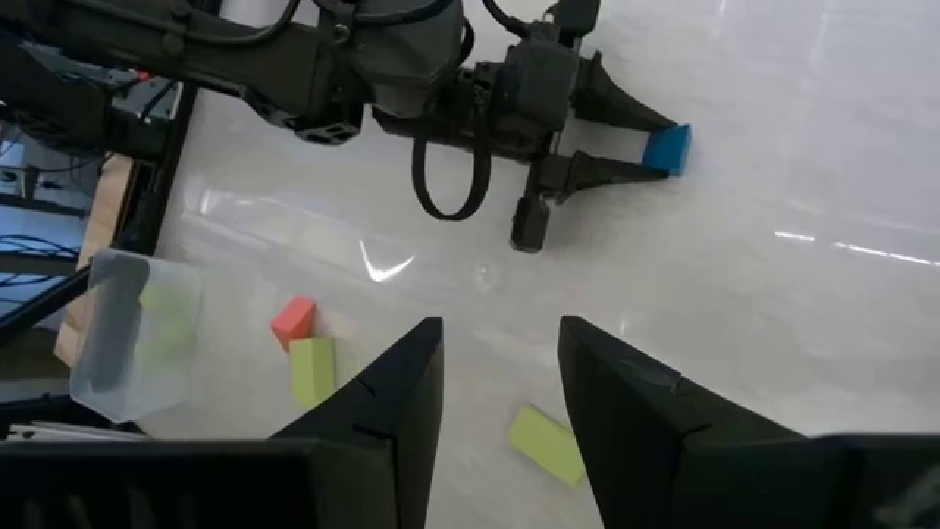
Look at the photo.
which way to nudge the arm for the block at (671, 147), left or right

Right for the block at (671, 147).

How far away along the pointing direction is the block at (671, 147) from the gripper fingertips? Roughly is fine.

10 in or so.

